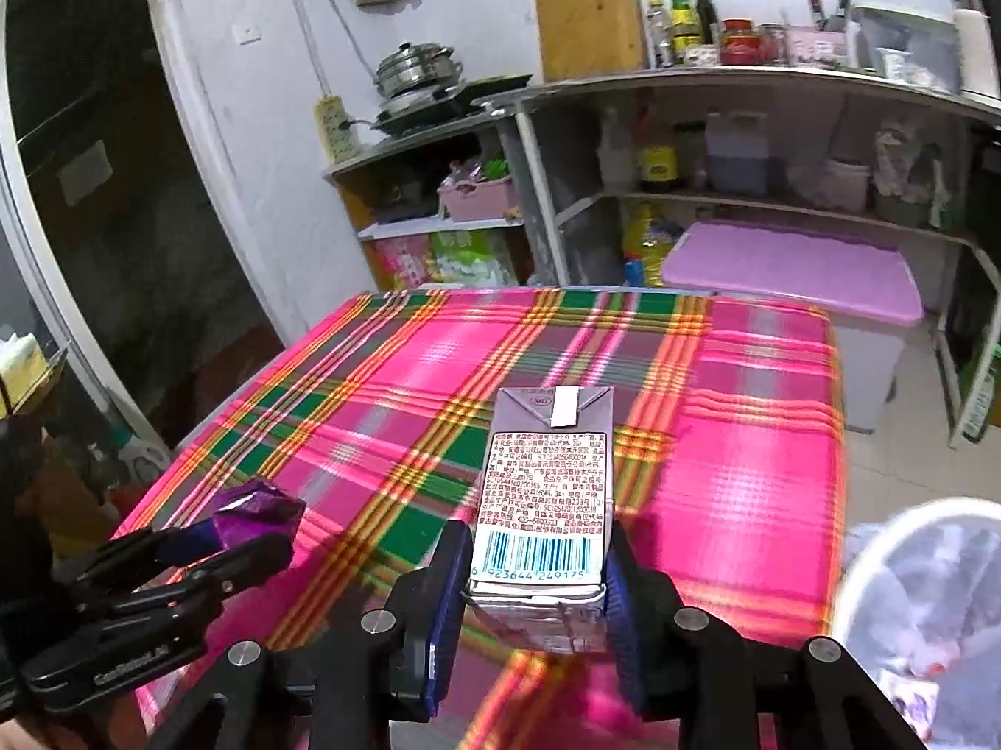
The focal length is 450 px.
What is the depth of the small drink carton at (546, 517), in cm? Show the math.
True size ≈ 3.5 cm
Edges: (476, 512), (612, 522)
Size in the image = √((612 − 476)² + (522 − 512)²) = 136 px
Depth = focal length × true size / size in the image = 450 × 3.5 / 136 = 11.6 cm
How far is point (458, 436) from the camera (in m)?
0.32
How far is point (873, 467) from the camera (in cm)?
74.2
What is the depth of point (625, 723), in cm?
15.3
